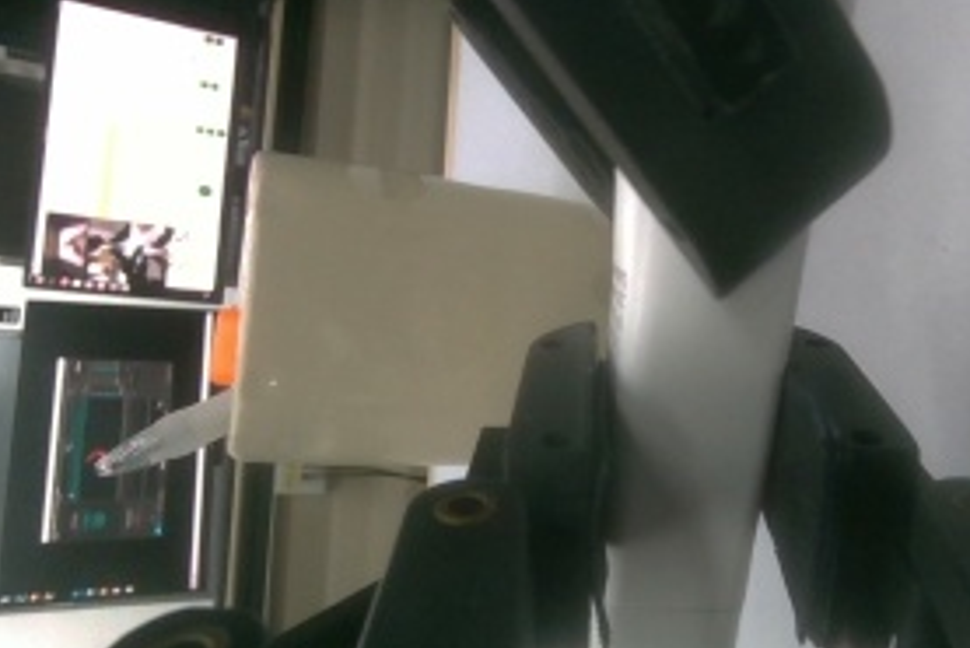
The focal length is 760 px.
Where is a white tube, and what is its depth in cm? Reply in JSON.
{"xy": [698, 355], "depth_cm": 8.5}
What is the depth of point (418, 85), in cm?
176.0
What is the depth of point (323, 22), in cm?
171.1
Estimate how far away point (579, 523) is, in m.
0.075
